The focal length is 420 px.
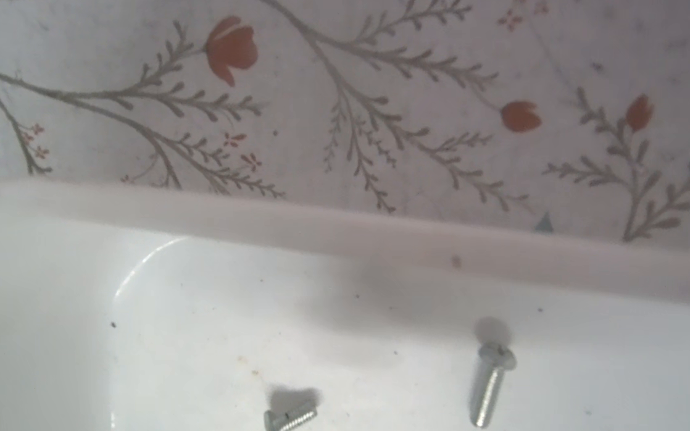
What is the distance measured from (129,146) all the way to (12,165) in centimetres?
4.4

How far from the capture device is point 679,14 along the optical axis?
0.113m

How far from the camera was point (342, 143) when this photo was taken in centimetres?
12.1

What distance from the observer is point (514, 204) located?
0.119m

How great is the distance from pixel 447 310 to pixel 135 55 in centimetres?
11.5

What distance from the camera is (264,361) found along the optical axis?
0.126 m

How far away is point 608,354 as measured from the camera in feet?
0.386

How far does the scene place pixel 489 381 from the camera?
0.396ft

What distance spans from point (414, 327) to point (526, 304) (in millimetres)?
31

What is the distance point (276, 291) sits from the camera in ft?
0.403

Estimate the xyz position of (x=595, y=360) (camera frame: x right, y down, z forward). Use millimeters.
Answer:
(69, 38, 118)

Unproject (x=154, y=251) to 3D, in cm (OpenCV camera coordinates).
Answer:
(-5.9, 1.0, 12.3)

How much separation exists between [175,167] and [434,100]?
0.078 m

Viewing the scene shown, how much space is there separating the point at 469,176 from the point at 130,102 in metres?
0.102

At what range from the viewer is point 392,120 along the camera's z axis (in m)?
0.119

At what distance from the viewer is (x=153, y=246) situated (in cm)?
12.3

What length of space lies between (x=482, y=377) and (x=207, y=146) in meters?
0.103

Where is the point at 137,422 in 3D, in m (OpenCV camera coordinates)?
(-0.073, 0.068, 0.132)
